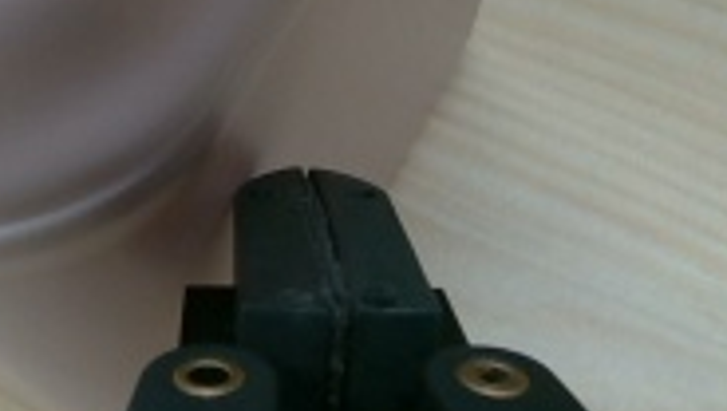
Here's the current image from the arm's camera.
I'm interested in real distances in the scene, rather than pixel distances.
1. I'm wondering how far the spot at pixel (590, 274) is from the spot at pixel (725, 195).
4.0 cm.
2. How far does the camera sit from the spot at pixel (725, 195)?
22.0 cm.
3. Compare the depth of the spot at pixel (460, 373) and the spot at pixel (590, 274). Which is farther?
The spot at pixel (590, 274).
4. The spot at pixel (547, 381) and the spot at pixel (397, 152): which of them is farther from the lens?
The spot at pixel (397, 152).
5. What's the range from the camera to the spot at pixel (53, 199)?
7.5 cm.
6. Is the camera more than 10 cm away from the spot at pixel (160, 116)? (yes/no)
No.
